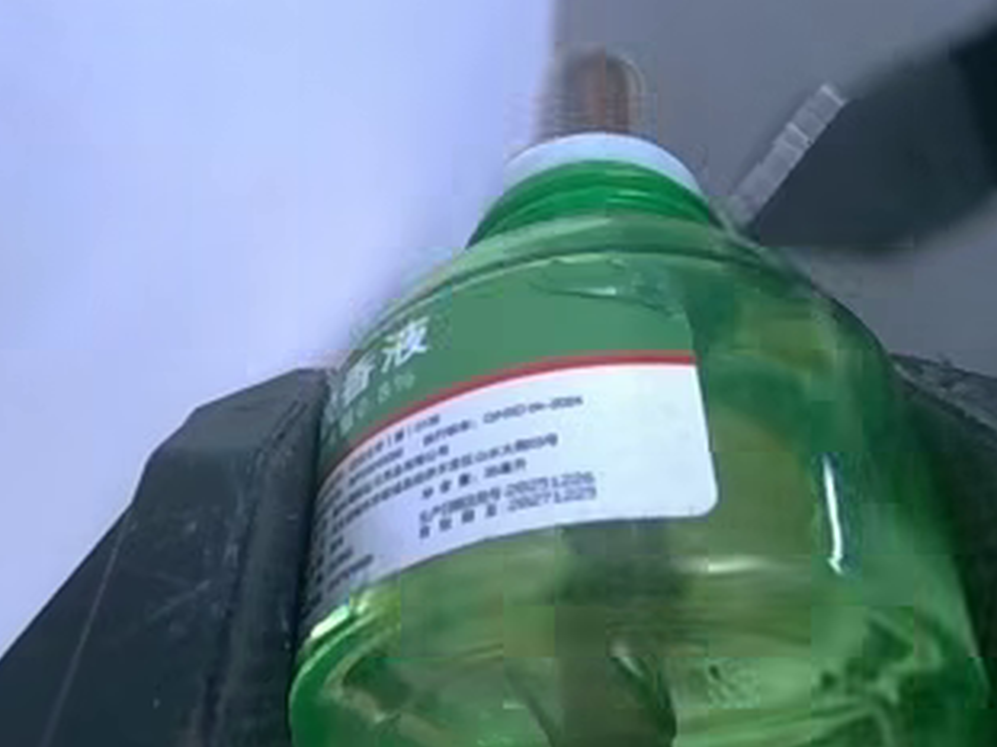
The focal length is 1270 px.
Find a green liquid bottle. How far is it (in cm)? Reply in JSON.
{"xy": [636, 617], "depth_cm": 6.8}
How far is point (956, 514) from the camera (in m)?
0.079
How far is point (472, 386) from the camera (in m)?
0.076
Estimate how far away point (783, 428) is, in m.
0.074
